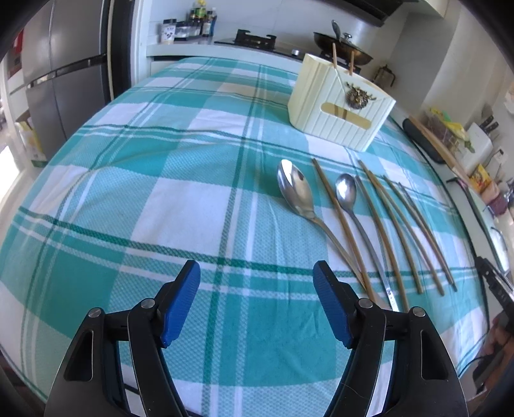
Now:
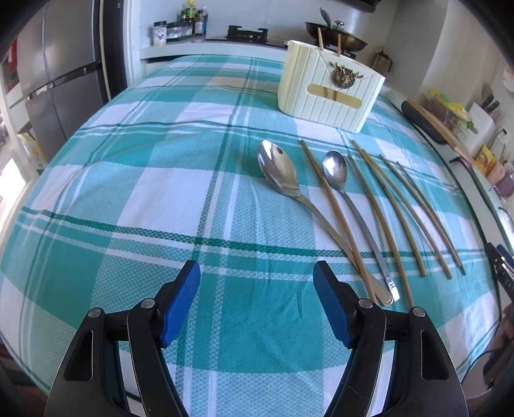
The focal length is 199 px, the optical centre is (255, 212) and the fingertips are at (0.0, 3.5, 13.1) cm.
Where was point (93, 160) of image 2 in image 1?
[99, 163]
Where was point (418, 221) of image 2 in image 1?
[417, 242]
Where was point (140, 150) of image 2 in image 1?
[152, 157]
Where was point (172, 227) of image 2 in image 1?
[193, 246]
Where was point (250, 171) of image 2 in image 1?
[268, 189]
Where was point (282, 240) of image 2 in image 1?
[300, 261]
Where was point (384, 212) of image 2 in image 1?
[387, 234]
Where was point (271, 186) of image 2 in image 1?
[289, 206]
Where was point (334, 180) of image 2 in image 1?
[346, 203]
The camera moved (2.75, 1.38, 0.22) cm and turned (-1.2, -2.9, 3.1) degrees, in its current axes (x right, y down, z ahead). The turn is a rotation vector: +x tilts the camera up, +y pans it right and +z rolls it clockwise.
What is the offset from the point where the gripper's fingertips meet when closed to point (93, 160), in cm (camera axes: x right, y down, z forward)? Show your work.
Match in image 1: (99, 163)
Lens distortion: too large to triangulate
Depth ~ 18.4 cm
Right of the camera ~ -20.7 cm
Down from the camera ~ -6.6 cm
Offset = (right, down, depth) - fingertips = (-20.7, -6.6, 18.4) - (0.0, 3.5, 13.1) = (-20.7, -10.1, 5.3) cm
Between the fingers? no
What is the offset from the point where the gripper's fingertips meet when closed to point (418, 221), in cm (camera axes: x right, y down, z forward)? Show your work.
Match in image 1: (417, 242)
Lens distortion: too large to triangulate
Depth ~ 20.3 cm
Right of the camera ~ 22.3 cm
Down from the camera ~ 1.3 cm
Offset = (right, down, depth) - fingertips = (22.3, 1.3, 20.3) - (0.0, 3.5, 13.1) = (22.3, -2.2, 7.2) cm
Between the fingers? no
